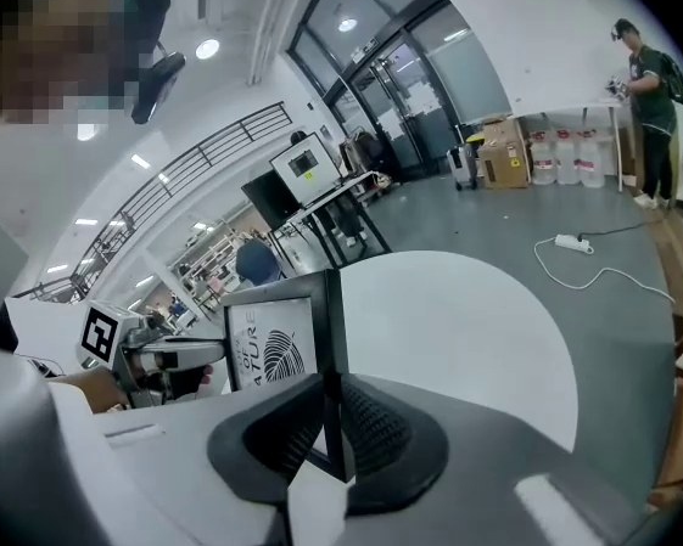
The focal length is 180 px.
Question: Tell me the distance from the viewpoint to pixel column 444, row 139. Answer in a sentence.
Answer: The depth is 2.56m.

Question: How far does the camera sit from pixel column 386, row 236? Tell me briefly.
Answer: Roughly 2.16m.

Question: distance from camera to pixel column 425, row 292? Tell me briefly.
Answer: Roughly 0.27m.

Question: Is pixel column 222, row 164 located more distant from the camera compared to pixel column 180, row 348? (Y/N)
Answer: Y

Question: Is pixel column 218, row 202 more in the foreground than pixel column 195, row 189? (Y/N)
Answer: N

